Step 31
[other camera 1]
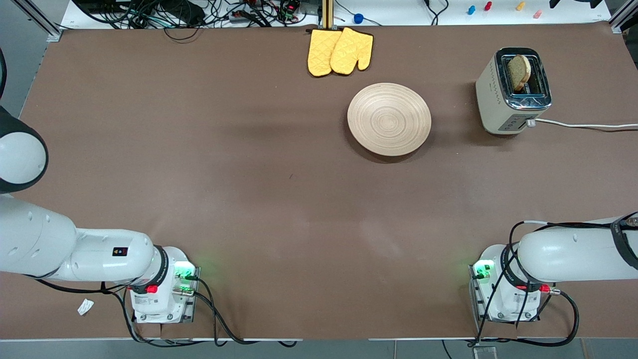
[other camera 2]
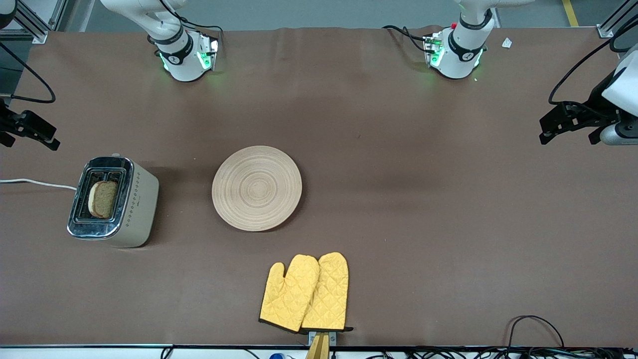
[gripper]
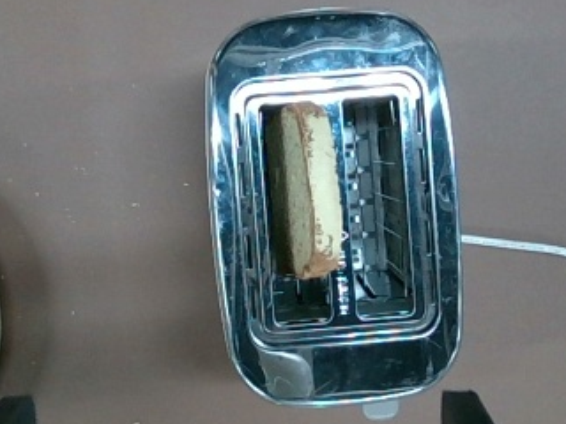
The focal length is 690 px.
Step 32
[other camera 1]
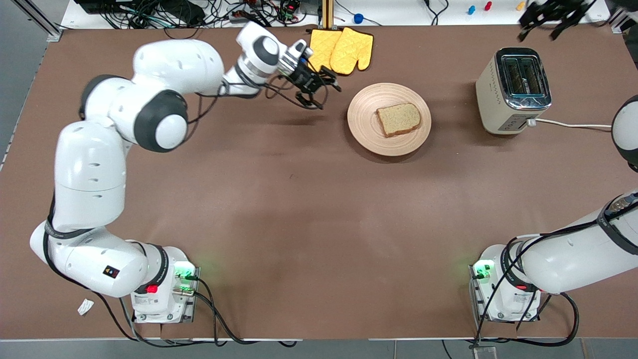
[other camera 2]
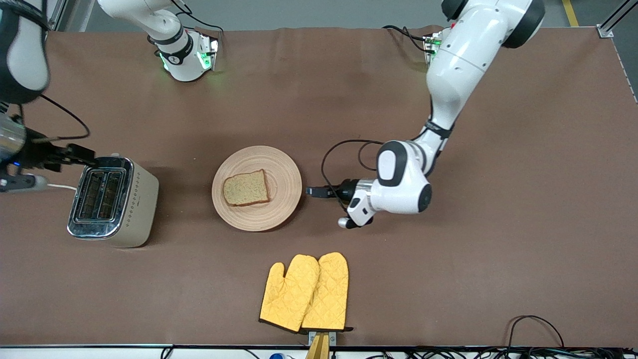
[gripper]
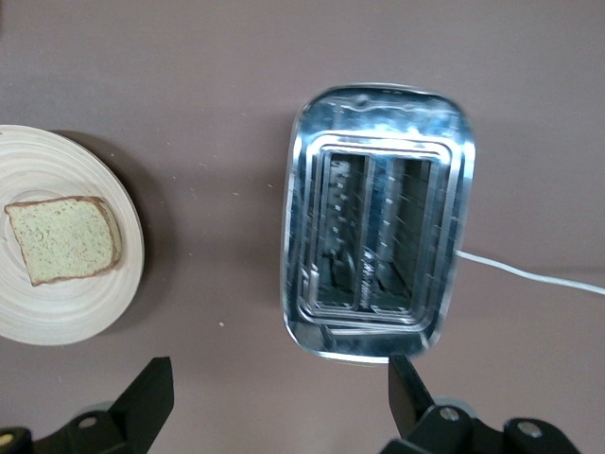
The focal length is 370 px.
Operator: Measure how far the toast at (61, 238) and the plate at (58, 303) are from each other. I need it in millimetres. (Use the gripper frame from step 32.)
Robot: 100
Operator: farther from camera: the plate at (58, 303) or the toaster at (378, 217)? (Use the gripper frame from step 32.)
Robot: plate
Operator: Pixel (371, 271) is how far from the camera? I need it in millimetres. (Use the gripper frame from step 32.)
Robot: 332
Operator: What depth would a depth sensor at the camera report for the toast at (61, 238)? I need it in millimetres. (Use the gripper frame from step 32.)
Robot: 508
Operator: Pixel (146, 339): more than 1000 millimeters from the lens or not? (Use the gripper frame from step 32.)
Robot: No
